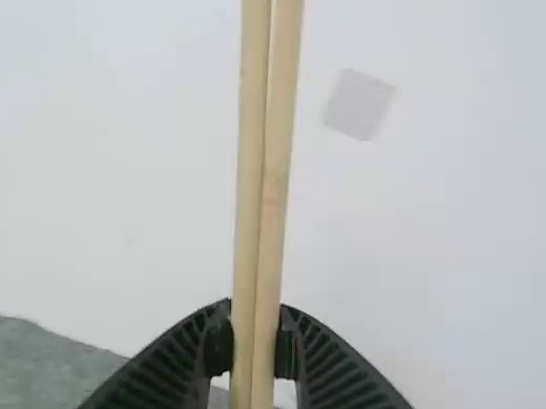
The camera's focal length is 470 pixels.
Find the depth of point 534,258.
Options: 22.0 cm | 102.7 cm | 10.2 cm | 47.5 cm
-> 47.5 cm
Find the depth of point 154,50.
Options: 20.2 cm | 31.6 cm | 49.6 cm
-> 49.6 cm
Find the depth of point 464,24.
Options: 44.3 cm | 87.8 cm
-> 44.3 cm
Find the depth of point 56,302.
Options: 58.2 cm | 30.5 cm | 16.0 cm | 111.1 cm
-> 58.2 cm
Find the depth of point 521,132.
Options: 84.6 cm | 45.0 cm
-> 45.0 cm
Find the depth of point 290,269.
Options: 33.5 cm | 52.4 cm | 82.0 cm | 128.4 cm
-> 52.4 cm
